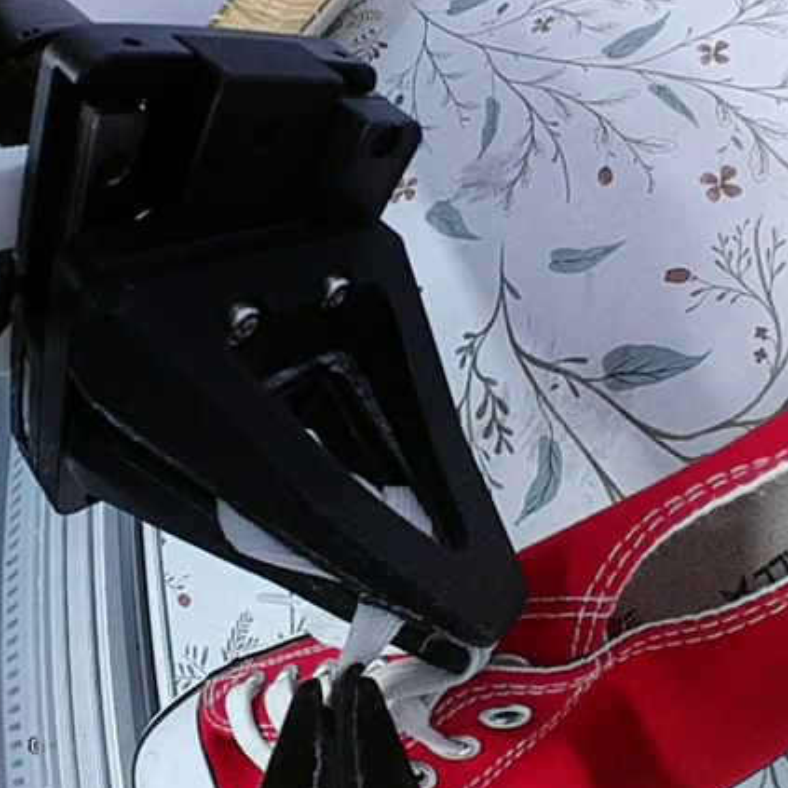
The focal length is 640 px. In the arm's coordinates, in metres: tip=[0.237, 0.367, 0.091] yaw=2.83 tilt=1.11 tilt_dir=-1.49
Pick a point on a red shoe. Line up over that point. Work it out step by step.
Red shoe: at (706, 623)
Going straight down, the gripper lands at: (432, 701)
Offset right in the picture ≈ 0.054 m
Offset up in the picture ≈ 0.006 m
Picture right, in the arm's axes = (cos(yaw), sin(yaw)) = (cos(2.83), sin(2.83)) = (-0.952, 0.307)
Picture up, in the arm's axes = (-sin(yaw), cos(yaw)) = (-0.307, -0.952)
Move = offset right · picture right + offset up · picture up = 0.054 · (-0.952, 0.307) + 0.006 · (-0.307, -0.952) = (-0.053, 0.011) m
Target = tip + move = (0.237, 0.367) + (-0.053, 0.011) = (0.184, 0.378) m
Length of the move = √((-0.053)² + 0.011²) = 0.054 m
Lined up already (within 0.02 m)? 0.054 ≥ 0.02, so no
